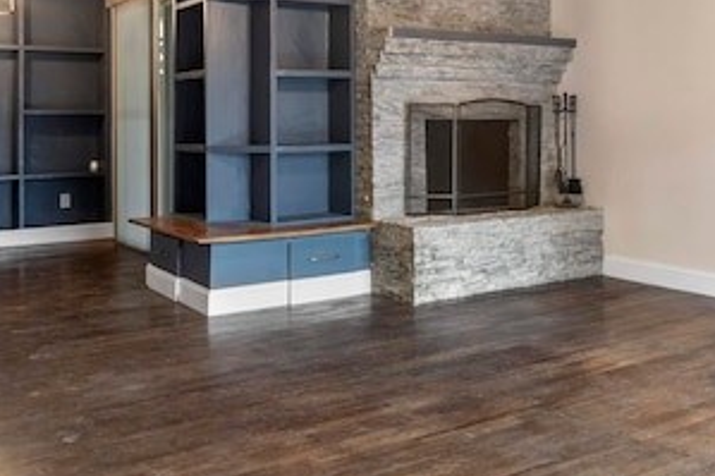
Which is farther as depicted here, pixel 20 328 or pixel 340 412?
pixel 20 328

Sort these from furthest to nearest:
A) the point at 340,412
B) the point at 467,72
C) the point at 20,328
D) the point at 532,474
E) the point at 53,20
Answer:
1. the point at 53,20
2. the point at 467,72
3. the point at 20,328
4. the point at 340,412
5. the point at 532,474

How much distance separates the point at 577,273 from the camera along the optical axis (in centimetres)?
654

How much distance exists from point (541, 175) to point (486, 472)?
4.07 meters

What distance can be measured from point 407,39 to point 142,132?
10.8ft

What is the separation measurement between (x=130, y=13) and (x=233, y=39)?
2.74 metres

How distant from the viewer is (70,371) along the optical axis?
4.36 metres

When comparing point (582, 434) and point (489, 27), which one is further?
point (489, 27)

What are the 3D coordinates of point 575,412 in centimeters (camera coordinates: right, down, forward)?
(88, 70, 369)

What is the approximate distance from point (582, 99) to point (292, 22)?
229 centimetres

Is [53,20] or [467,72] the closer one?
[467,72]

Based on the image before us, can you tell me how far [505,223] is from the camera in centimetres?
617

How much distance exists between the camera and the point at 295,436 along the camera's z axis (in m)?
3.48

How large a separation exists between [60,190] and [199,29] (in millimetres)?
3278

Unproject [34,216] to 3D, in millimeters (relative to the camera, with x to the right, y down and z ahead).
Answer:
(-3090, -223, 8656)

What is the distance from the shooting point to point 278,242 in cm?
577

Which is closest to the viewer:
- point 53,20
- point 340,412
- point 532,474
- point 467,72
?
point 532,474

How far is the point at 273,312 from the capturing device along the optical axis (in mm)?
5652

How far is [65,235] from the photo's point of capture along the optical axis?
8795mm

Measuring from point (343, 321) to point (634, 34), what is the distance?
9.80 ft

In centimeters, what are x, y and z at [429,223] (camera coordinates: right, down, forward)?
(48, -10, 595)

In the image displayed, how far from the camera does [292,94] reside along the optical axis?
623 cm

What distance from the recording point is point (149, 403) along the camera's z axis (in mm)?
3900
